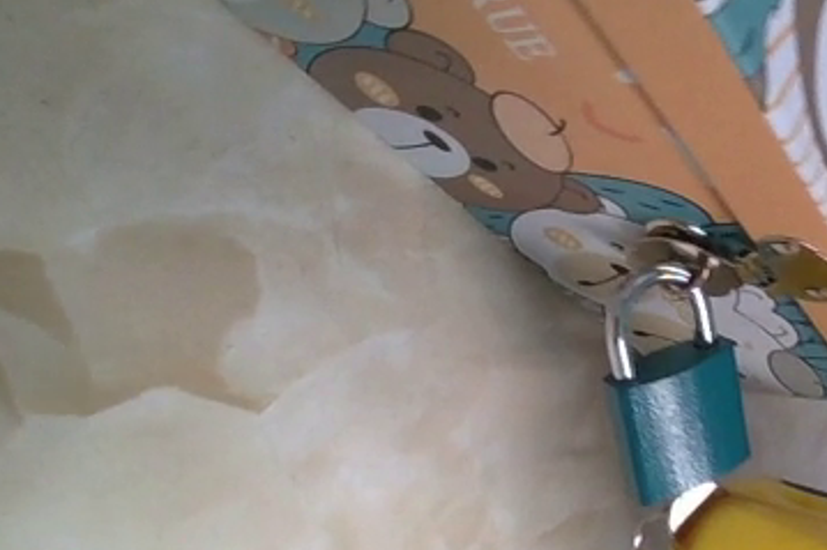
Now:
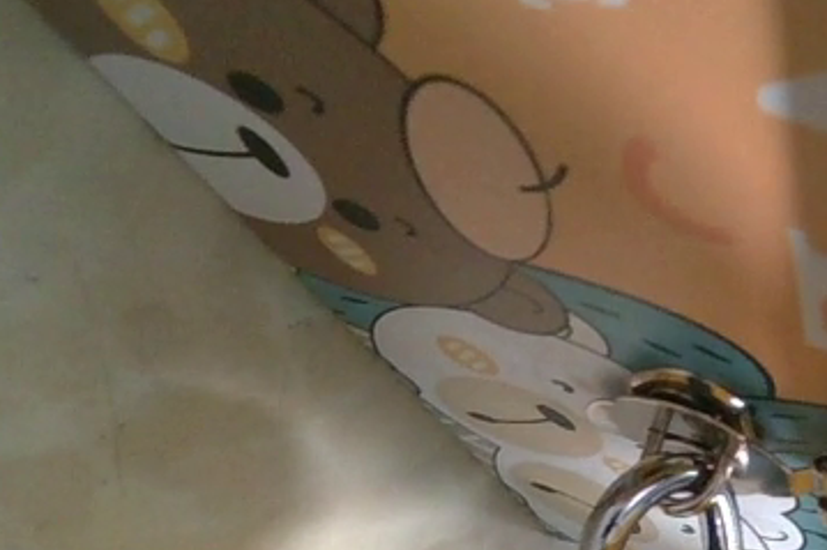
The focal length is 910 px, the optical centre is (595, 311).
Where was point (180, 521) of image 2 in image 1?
[372, 288]
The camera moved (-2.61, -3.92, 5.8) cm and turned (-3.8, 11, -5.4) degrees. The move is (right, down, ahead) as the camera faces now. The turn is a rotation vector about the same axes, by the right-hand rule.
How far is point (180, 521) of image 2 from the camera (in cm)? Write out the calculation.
Same point in image 1: (372, 288)
Lens distortion: small
Corrected for the turn = (372, 288) rotated by (3.8, -11, 5.4) degrees = (180, 192)
Shift in y = 192 - 521 = -329 px
Pixels from centre = 192 - 311 = -119 px
Depth = (focal length * move down - pixels from centre * move ahead) / shift = (910 * (-3.92) - (-119) * 5.8) / (-329) = (-3567.2 - (-690.2)) / (-329) = -2877 / (-329) = 8.7 cm
